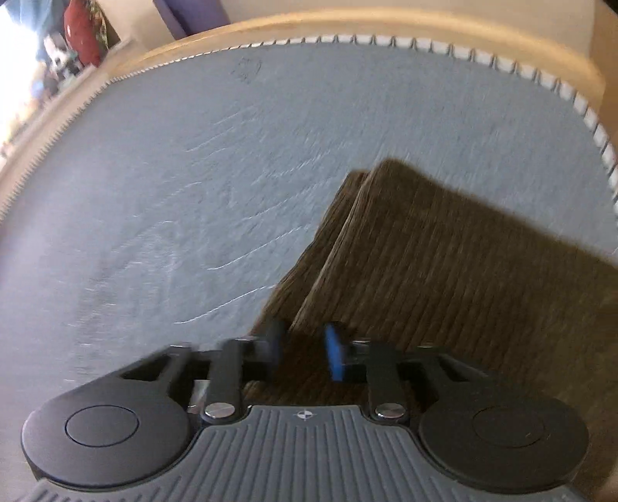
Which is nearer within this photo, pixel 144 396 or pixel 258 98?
pixel 144 396

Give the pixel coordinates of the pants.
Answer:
(443, 270)

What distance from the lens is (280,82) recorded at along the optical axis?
0.433m

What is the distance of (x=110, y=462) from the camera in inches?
1.39

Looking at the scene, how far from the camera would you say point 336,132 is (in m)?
0.329

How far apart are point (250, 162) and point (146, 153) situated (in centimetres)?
24.1

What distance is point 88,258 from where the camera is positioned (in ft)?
1.136

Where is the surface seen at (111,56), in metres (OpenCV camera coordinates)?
(-0.849, -0.897, 0.843)

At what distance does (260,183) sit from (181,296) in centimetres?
15.0

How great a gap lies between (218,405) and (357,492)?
0.123 feet

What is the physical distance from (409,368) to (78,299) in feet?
1.367

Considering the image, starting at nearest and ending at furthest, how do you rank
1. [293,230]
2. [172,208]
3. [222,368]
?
[222,368] < [293,230] < [172,208]

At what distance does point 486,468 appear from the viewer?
35 millimetres

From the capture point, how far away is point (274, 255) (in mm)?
266

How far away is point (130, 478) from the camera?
0.033 metres

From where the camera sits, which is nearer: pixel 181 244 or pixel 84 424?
pixel 84 424

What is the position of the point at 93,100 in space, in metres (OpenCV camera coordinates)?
(-0.910, -0.690, 0.878)

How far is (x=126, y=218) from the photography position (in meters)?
0.359
